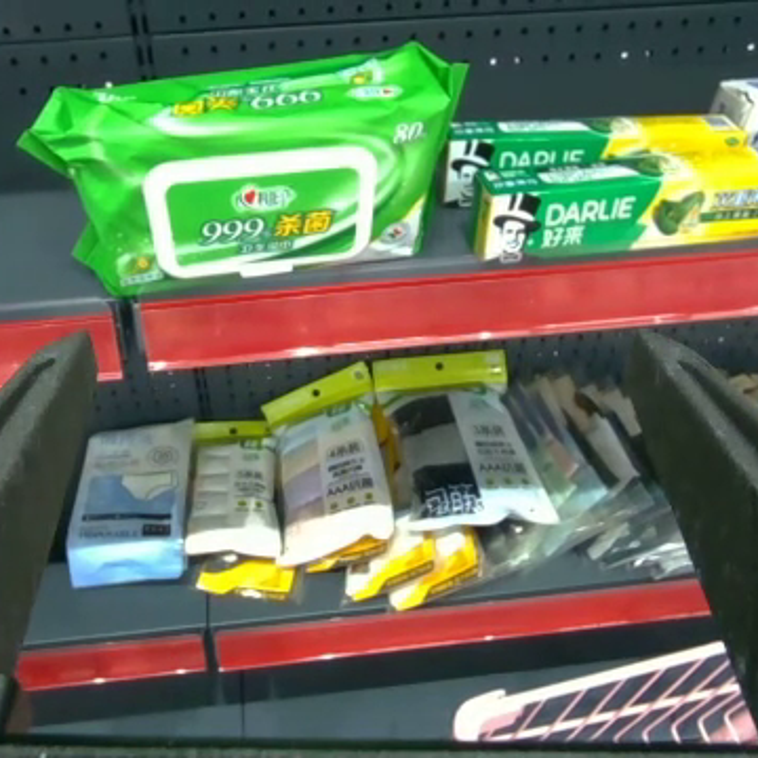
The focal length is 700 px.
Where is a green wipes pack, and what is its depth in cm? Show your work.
Position in the image: (251, 171)
Opposite edges: (81, 193), (442, 146)
Apparent size = sqrt((442 - 81)**2 + (193 - 146)**2) = 364 px
Physical size ~ 17.7 cm
Depth = focal length * physical size / apparent size = 700 * 17.7 / 364 = 34.0 cm
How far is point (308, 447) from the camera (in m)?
0.764
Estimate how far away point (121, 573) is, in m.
0.721
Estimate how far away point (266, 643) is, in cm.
70.7
